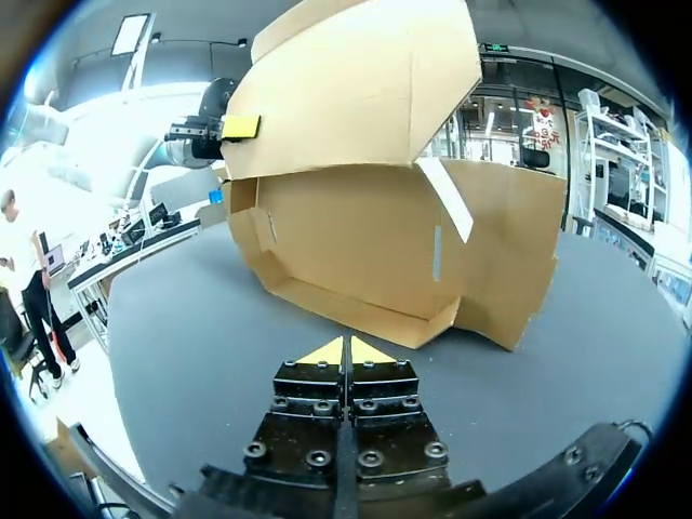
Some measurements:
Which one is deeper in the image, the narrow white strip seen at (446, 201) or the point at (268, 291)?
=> I think the point at (268, 291).
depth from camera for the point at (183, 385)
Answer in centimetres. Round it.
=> Its depth is about 13cm.
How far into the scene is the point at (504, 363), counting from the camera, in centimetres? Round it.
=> Close to 13cm.
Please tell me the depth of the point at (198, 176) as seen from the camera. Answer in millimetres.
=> That's 2473mm.
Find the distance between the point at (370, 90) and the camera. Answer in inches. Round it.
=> The camera is 4in from the point at (370, 90).
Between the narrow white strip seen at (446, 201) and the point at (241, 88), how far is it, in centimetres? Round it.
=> About 24cm.
